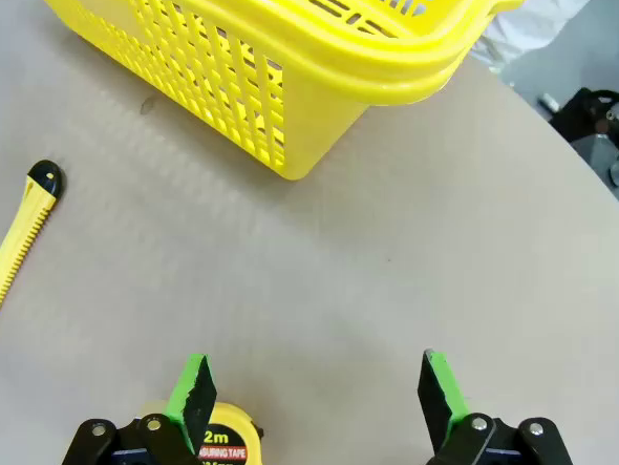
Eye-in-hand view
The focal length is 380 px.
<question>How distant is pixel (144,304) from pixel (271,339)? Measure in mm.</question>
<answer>89 millimetres</answer>
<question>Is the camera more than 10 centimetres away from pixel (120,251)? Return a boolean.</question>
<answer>True</answer>
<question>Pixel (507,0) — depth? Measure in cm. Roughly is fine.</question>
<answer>9 centimetres</answer>
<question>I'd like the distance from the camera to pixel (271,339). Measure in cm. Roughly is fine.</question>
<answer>24 centimetres</answer>
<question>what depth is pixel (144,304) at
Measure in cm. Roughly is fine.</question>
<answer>24 centimetres</answer>
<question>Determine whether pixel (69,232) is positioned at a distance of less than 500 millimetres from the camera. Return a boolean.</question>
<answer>True</answer>
